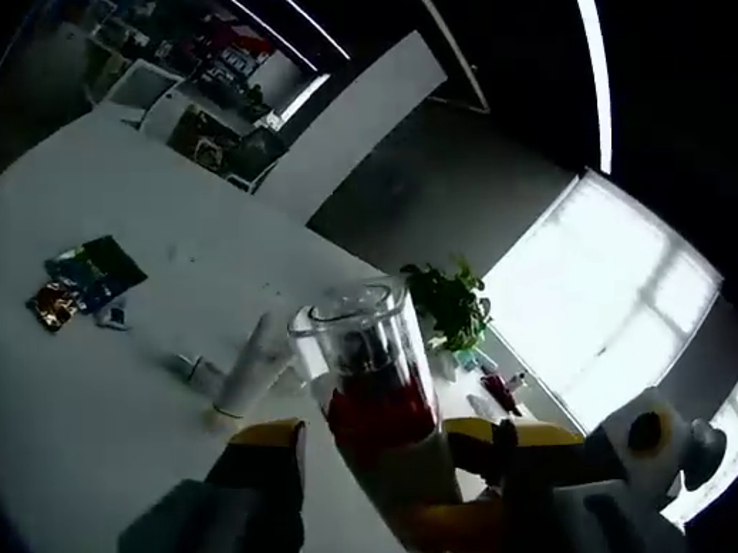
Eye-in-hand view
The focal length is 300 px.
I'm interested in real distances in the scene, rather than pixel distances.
Input: How long would a straight line from pixel column 363, row 199 to pixel column 548, row 221 be?
Output: 222 centimetres
Input: What depth would a depth sensor at the camera report for pixel column 206, row 432?
Output: 29 centimetres
Input: I want to know how far pixel column 158, row 306 is from the camera.
Output: 37 centimetres
Input: What's the distance from my viewpoint to pixel column 501, row 159?
Output: 280 centimetres
Input: How far away does pixel column 512, row 390 sit from the point where this was shot?
Output: 137 centimetres
Input: Work out how far pixel column 548, row 221 is from the camera's viewpoint.
Output: 239 centimetres
Input: So how far away from us is pixel column 619, row 205 in this picture?
Output: 196 centimetres
Input: Report the point-to-point distance between pixel column 619, row 205 and pixel column 206, row 432.
Output: 308 centimetres
